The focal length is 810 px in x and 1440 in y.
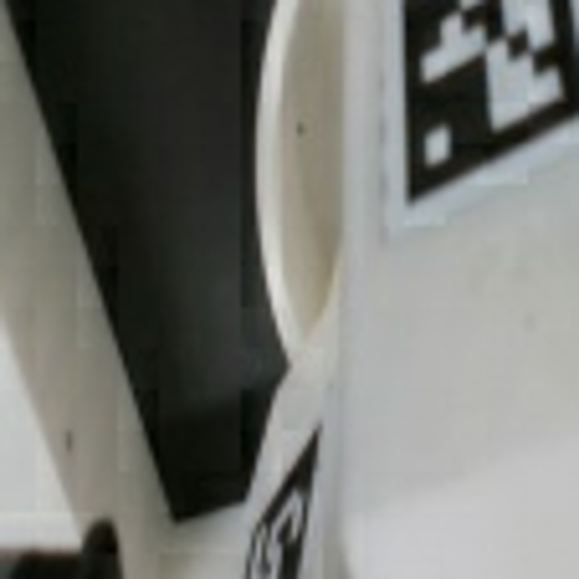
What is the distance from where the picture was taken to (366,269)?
0.09m

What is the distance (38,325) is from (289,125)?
0.06 metres

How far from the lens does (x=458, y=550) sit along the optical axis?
0.240 feet

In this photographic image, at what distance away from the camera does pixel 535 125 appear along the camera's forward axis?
0.264 ft

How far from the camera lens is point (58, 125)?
189 mm

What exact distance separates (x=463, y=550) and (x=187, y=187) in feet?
0.41

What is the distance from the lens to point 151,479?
21.7 cm

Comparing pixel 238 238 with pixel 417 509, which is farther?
pixel 238 238

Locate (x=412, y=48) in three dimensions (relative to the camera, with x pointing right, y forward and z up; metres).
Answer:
(0.014, 0.094, 0.016)

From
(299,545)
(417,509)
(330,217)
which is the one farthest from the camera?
(330,217)

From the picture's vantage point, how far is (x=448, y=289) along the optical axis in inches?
3.10

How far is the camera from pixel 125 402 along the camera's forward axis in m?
0.21

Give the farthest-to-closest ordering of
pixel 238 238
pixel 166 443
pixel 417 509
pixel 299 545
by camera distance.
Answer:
pixel 166 443 > pixel 238 238 > pixel 299 545 > pixel 417 509

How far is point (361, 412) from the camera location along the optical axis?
0.08 meters

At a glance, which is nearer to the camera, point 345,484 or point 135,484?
point 345,484

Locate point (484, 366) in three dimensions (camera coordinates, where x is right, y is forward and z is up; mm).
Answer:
(18, 73, -4)

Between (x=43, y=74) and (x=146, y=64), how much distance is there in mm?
23

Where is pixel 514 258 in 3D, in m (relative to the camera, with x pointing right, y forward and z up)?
(0.022, 0.076, 0.002)

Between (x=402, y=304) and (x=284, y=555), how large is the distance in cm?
5.6

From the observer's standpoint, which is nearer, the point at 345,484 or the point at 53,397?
the point at 345,484

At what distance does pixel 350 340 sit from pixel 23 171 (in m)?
0.12

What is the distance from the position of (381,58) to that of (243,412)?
0.12 m

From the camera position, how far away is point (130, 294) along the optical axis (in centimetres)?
20.2
